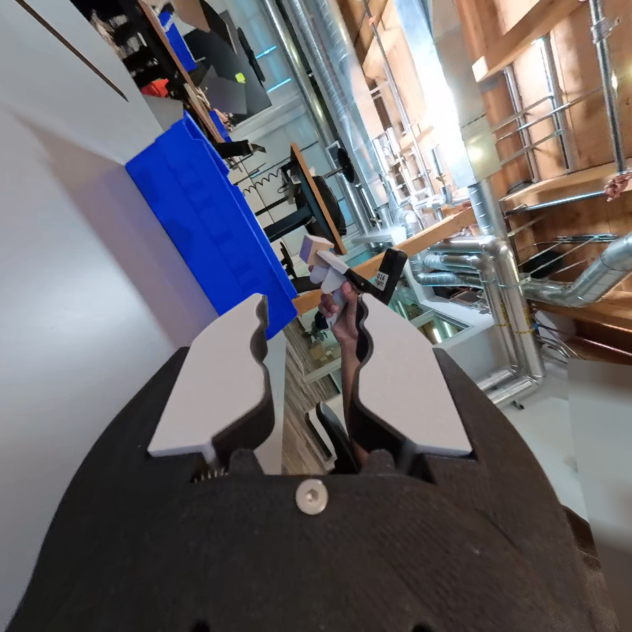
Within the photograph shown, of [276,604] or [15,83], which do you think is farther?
[15,83]

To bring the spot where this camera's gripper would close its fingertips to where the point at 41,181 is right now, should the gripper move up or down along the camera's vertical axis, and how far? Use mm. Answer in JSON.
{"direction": "up", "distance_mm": 86}

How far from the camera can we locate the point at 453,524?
46mm

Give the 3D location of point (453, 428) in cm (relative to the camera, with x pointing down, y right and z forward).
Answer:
(2.8, 3.4, 6.6)

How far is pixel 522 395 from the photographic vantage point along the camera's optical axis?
9.534ft

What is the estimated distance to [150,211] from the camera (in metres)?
0.337

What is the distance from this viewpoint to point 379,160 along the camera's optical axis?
4330 mm

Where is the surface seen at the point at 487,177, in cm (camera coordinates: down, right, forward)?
(-129.2, 159.2, 246.9)

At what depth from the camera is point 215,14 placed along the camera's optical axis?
1.808m

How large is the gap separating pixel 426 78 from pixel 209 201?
303.0cm

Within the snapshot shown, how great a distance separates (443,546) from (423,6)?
3289 millimetres

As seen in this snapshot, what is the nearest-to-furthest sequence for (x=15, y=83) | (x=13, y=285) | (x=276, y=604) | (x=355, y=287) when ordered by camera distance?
(x=276, y=604) → (x=13, y=285) → (x=15, y=83) → (x=355, y=287)

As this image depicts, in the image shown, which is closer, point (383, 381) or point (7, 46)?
point (383, 381)

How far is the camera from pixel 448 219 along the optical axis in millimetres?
3034

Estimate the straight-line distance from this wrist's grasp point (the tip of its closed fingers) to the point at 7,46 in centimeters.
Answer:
36.0

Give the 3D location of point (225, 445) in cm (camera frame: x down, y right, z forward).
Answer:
(3.1, -2.2, 6.4)

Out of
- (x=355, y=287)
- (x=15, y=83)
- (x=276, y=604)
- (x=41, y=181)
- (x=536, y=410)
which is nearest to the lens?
(x=276, y=604)

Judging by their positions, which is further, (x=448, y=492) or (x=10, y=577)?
(x=10, y=577)

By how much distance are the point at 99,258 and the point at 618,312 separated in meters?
3.497

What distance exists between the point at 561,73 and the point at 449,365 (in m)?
3.492

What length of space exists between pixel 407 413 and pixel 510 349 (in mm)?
3547

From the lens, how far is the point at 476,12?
2507 millimetres

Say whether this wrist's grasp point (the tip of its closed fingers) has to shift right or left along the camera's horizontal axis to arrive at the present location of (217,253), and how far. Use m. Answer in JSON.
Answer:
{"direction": "left", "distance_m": 0.130}

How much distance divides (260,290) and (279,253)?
4.405m

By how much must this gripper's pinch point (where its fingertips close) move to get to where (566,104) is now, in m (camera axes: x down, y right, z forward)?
(-1.740, 2.075, 2.052)

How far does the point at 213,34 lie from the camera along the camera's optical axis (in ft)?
16.016

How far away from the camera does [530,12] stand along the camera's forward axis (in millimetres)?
1836
